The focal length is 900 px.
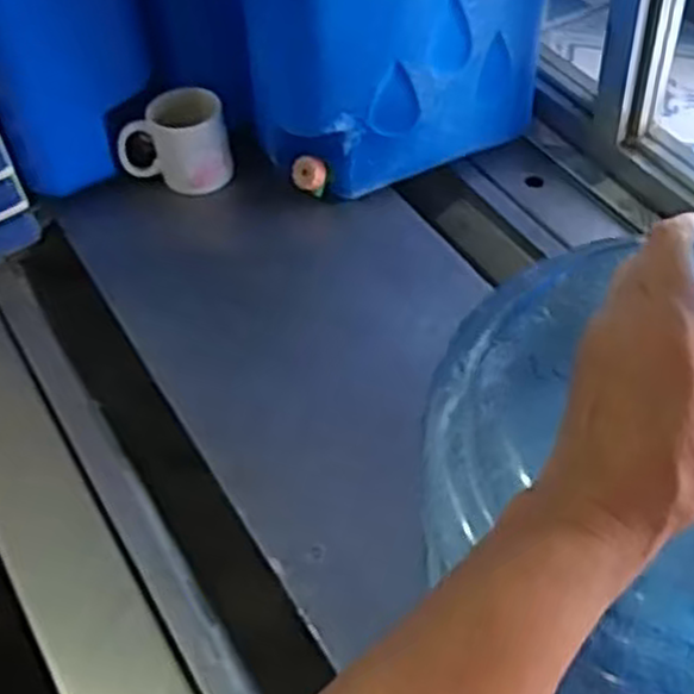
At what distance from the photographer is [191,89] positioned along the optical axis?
1047mm

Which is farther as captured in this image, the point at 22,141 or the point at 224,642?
the point at 22,141

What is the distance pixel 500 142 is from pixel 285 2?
1.169 ft

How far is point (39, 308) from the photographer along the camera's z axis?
1.033m

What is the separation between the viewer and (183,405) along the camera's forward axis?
3.064 ft

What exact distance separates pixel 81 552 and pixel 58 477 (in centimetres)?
7.8

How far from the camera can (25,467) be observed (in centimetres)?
89.9

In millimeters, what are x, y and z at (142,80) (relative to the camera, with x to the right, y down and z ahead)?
(-228, -308, 1048)

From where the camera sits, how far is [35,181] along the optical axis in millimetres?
1066

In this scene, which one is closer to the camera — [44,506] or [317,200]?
[44,506]

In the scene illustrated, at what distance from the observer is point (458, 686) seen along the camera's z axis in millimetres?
296

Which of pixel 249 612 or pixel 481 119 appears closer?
pixel 249 612

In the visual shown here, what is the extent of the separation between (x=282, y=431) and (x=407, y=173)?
0.347 meters

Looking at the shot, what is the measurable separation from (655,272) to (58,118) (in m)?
0.855

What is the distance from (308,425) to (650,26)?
0.547 meters

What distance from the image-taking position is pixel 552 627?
30.7 cm

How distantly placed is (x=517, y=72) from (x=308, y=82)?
25.9cm

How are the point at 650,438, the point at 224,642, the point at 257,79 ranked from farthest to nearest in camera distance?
the point at 257,79, the point at 224,642, the point at 650,438

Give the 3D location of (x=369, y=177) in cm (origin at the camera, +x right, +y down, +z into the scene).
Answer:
(2.8, -19.9, 104.3)

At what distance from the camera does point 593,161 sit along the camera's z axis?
1.083 meters

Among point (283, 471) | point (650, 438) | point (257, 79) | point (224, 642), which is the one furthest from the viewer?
point (257, 79)

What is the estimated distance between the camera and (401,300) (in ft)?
3.135

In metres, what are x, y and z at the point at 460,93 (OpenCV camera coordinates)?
(0.127, -0.287, 0.983)
